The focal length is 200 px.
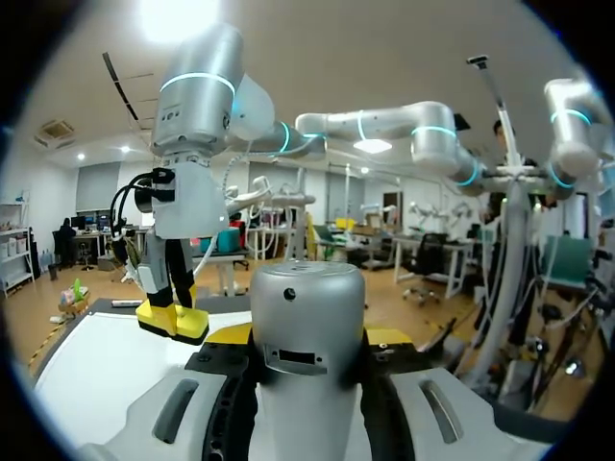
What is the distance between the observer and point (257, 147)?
429 mm

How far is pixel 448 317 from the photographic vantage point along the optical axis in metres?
1.733

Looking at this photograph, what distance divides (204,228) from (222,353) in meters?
0.144

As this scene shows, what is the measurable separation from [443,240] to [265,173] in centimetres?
416.8

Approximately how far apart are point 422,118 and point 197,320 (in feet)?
1.972

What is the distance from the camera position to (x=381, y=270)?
12.917 feet

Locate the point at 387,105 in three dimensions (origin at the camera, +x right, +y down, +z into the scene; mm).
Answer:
(1034, -1825, 2230)

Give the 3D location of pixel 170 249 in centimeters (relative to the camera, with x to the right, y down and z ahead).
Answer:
(-17.8, 1.4, 21.1)

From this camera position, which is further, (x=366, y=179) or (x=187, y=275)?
(x=366, y=179)

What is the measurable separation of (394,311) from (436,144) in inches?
80.29

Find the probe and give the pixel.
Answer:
[127,303]

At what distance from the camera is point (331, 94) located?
85.52 inches

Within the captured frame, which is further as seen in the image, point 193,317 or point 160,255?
point 193,317

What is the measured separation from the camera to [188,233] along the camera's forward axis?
16.8cm

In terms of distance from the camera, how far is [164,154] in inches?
6.40

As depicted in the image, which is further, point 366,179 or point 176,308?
point 366,179

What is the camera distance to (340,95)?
2.177 m

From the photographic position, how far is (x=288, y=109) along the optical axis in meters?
2.609
